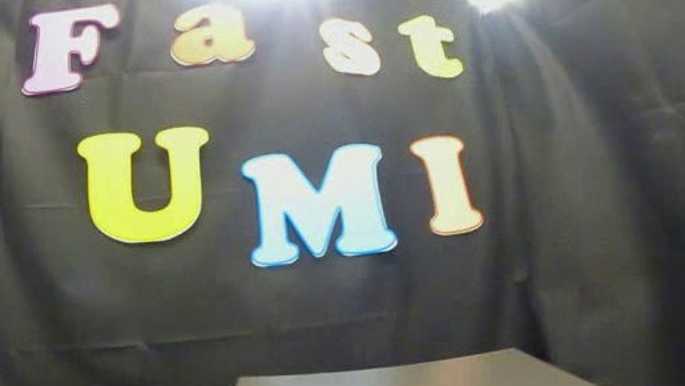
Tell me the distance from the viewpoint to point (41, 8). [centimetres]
Maybe 96.3 centimetres.
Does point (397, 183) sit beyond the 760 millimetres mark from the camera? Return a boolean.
True
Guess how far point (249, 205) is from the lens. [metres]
Looks like 1.029 metres.
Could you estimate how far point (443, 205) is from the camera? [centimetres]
I'd say 112.8 centimetres.
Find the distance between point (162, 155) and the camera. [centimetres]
Roughly 99.9 centimetres.
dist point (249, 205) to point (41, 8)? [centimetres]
Straight line: 94.2 centimetres.
